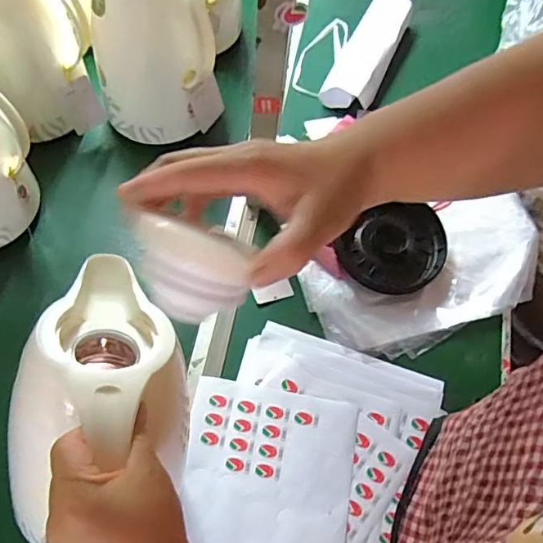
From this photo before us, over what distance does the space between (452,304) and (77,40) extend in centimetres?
58.1

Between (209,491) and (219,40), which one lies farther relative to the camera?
(219,40)

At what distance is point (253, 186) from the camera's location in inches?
11.37

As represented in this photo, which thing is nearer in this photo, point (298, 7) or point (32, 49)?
point (298, 7)

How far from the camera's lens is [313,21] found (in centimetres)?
102.4

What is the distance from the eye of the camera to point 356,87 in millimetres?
862

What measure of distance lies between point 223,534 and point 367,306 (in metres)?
0.322

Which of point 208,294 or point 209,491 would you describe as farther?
point 209,491

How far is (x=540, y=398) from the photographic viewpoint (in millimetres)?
303

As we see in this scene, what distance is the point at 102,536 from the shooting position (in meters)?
0.246

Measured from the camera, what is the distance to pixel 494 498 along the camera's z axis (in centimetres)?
30.2

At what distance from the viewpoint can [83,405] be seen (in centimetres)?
29.7

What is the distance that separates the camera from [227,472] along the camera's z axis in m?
0.515

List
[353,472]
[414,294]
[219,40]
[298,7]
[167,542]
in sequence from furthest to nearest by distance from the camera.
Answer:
[219,40]
[414,294]
[353,472]
[298,7]
[167,542]

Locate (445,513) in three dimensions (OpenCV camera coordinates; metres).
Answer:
(0.127, 0.179, 0.358)

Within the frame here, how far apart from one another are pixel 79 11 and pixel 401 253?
0.492 m

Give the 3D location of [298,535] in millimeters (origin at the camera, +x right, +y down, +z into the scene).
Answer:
(29, 274, 488)

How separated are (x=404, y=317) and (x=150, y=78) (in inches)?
17.82

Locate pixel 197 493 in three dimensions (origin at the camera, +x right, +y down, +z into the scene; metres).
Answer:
(-0.078, 0.237, 0.498)

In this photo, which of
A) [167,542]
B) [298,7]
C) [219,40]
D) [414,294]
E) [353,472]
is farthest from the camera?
[219,40]

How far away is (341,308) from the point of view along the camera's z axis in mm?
631

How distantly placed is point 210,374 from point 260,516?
0.168 m

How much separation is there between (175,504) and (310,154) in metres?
0.217
